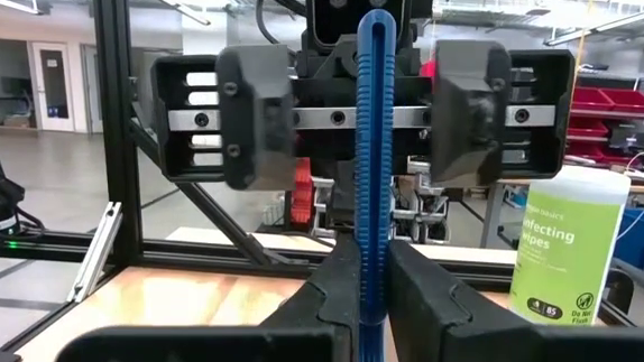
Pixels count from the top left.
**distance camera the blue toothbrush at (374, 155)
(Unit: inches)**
3.9 inches

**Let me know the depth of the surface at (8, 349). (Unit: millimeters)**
389 millimeters

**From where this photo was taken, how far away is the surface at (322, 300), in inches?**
2.6 inches

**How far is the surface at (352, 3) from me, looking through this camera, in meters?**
0.179 meters

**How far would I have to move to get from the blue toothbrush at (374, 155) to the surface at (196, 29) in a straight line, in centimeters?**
533.0 centimeters

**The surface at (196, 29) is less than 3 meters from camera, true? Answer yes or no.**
no

